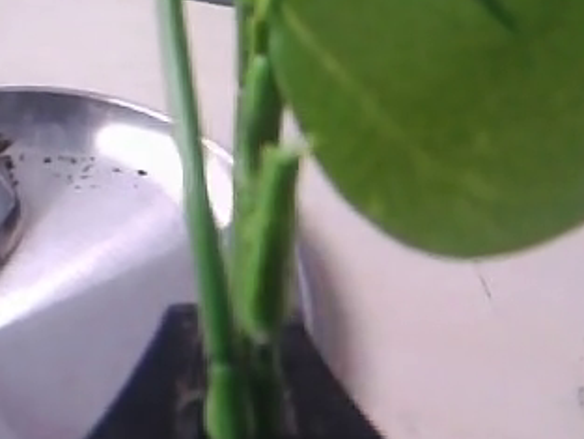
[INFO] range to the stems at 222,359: 10.1 centimeters
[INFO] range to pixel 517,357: 29.4 centimeters
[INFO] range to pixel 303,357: 10.3 centimeters
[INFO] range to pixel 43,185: 32.5 centimeters
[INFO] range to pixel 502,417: 28.2 centimeters
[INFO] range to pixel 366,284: 30.9 centimeters
